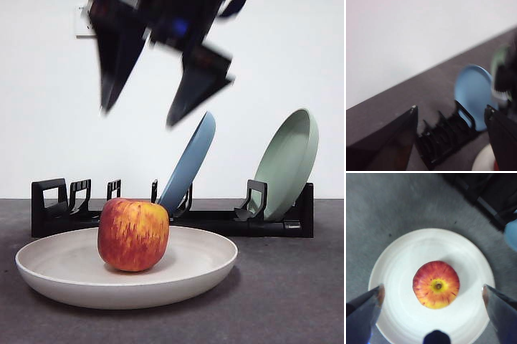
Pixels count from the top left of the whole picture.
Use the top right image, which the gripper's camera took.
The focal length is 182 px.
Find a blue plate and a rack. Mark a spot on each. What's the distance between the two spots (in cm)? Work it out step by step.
Blue plate: at (474, 94), depth ~ 58.7 cm
Rack: at (445, 132), depth ~ 57.4 cm
Offset in the image plane ~ 15.1 cm
Depth offset = 58.7 - 57.4 = 1.3 cm
Total distance = sqrt(offset in the image plane**2 + depth offset**2) = sqrt(15.1**2 + 1.3**2) = 15.2 cm
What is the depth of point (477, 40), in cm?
99.5
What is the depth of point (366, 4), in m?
0.681
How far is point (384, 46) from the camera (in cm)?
78.0
